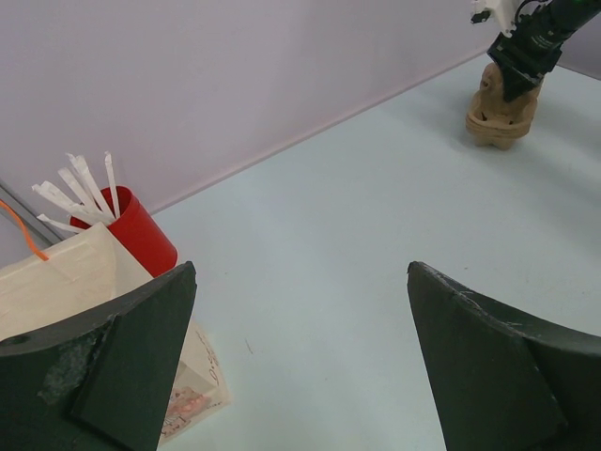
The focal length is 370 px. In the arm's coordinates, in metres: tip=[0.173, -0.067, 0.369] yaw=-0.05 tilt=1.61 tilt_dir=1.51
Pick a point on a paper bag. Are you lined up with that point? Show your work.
Paper bag: pixel (201, 394)
Spot straight below the gripper: (374, 450)
Offset right in the picture ~ -0.192 m
Offset up in the picture ~ 0.055 m
Picture right, in the arm's axes = (cos(yaw), sin(yaw)) = (cos(-0.05), sin(-0.05)) = (0.999, -0.050)
Picture up, in the arm's axes = (-sin(yaw), cos(yaw)) = (0.050, 0.999)
Move = offset right * picture right + offset up * picture up = -0.192 * (0.999, -0.050) + 0.055 * (0.050, 0.999) = (-0.189, 0.065) m
Goal = tip + move = (0.173, -0.067) + (-0.189, 0.065) = (-0.016, -0.002) m
Length of the move = sqrt((-0.189)**2 + 0.065**2) = 0.200 m
Lined up (within 0.02 m)? 0.200 >= 0.02, so no
